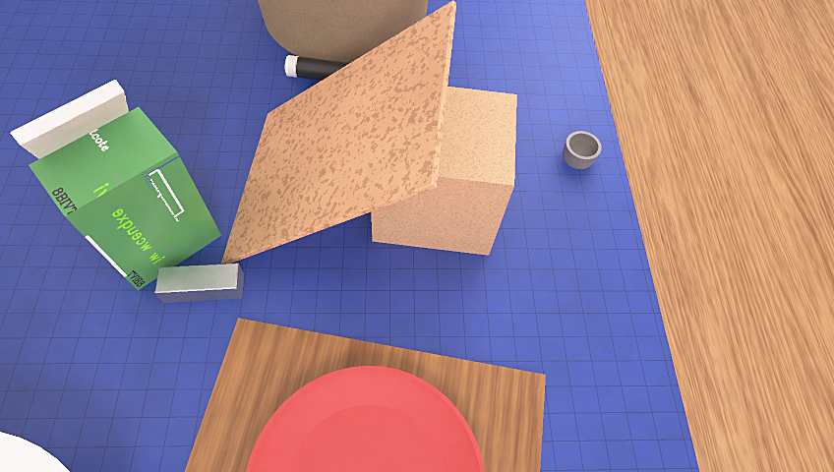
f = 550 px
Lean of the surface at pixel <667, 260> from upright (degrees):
90
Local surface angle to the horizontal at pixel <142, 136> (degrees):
0
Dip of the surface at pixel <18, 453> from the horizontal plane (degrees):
53
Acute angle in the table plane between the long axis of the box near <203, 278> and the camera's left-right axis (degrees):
5
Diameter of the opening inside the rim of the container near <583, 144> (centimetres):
2.5
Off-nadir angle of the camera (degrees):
29
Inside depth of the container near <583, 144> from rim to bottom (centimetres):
1.2
